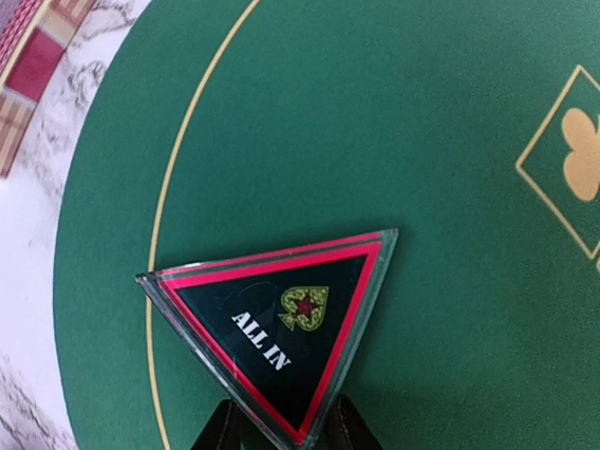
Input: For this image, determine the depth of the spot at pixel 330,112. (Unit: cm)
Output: About 10.0 cm.
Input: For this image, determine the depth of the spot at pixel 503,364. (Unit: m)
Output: About 0.093 m.
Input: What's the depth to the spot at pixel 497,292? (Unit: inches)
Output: About 3.7 in.
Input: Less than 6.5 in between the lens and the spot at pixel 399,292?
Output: Yes.
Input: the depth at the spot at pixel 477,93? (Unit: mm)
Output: About 98 mm.
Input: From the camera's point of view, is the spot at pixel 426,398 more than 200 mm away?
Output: No.
